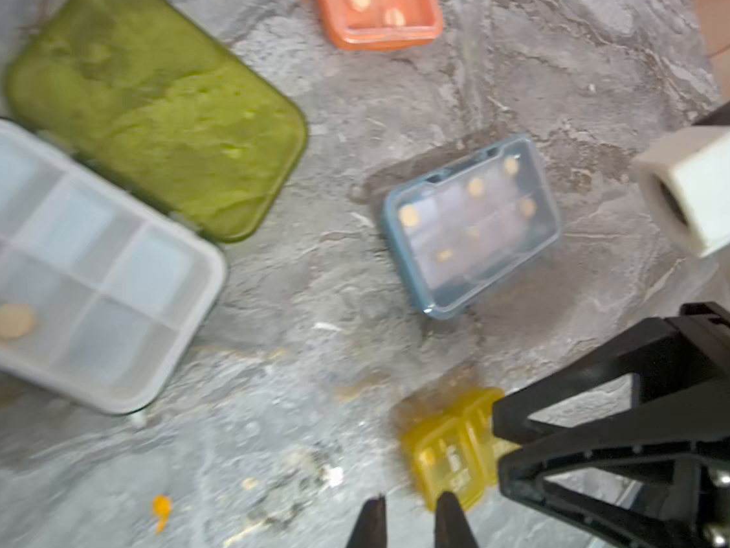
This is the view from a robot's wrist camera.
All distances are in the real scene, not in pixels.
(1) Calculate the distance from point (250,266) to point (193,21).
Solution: Around 102 millimetres.
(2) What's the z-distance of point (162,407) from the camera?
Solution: Around 184 millimetres.
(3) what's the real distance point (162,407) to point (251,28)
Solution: Around 163 millimetres.
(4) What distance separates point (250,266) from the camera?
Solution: Around 202 millimetres.
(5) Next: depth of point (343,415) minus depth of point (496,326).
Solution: Around -42 millimetres.
